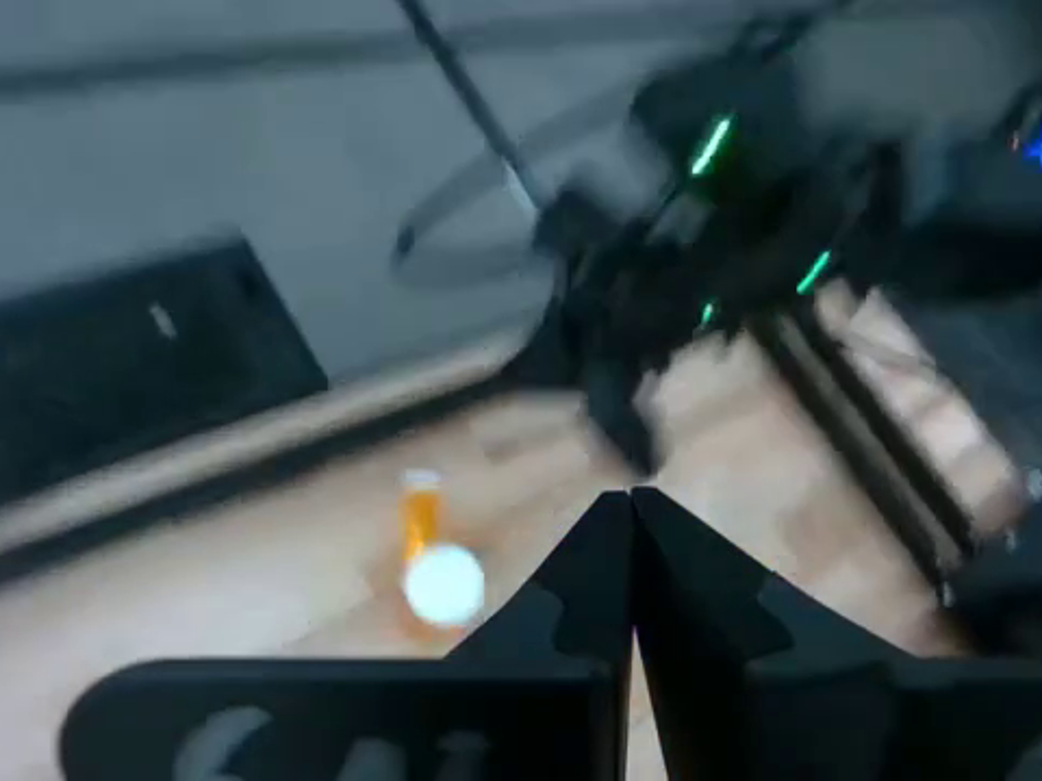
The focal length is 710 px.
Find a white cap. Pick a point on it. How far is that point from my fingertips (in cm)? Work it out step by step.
Where the fingertips would meet: at (625, 520), depth: about 11.0 cm
White cap: at (446, 578), depth: about 43.4 cm
Ahead = object depth - fingertip depth = 43.4 - 11.0 = 32.4 cm
Right of the fingertips: about -8.1 cm
Down from the fingertips: about 9.3 cm
Total distance = sqrt(ahead^2 + right^2 + down^2) = sqrt(32.4^2 + (-8.1)^2 + 9.3^2) = 34.7 cm
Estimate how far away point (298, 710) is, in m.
0.036
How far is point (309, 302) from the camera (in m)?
1.480
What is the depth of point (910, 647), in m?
0.564
